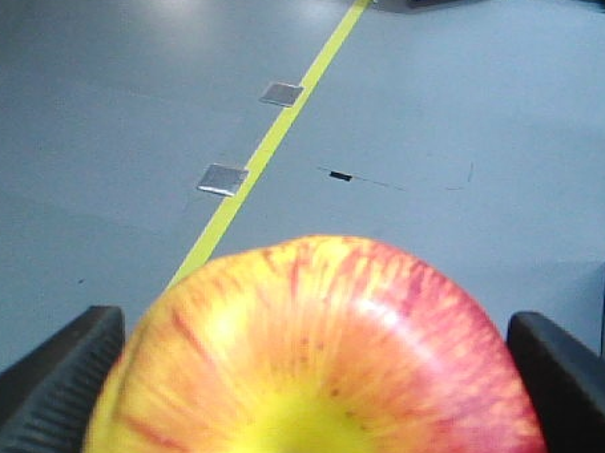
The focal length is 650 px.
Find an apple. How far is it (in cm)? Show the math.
Location: (315, 385)
Edge pixels: (105, 384), (521, 384)
Size in pixels = 521 - 105 = 416 px
Physical size ≈ 6.1 cm
Distance from the camera = focal length · physical size / size in pixels = 650 · 6.1 / 416 = 9.5 cm
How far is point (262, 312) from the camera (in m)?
0.09
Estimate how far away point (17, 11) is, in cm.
262.9
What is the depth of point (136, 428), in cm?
8.8
